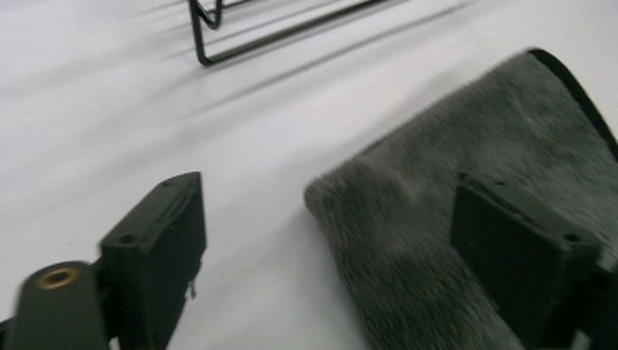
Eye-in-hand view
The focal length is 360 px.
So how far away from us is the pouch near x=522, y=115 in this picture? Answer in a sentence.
Seen from the camera, the pouch near x=522, y=115 lies at a depth of 17.3cm.
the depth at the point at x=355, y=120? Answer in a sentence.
The estimated depth of the point at x=355, y=120 from the camera is 19.2cm.
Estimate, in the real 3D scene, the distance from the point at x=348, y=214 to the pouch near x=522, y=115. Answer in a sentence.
The segment joining the point at x=348, y=214 and the pouch near x=522, y=115 has a length of 9.7cm.
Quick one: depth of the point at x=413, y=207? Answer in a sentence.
In this image, the depth of the point at x=413, y=207 is roughly 15.4cm.
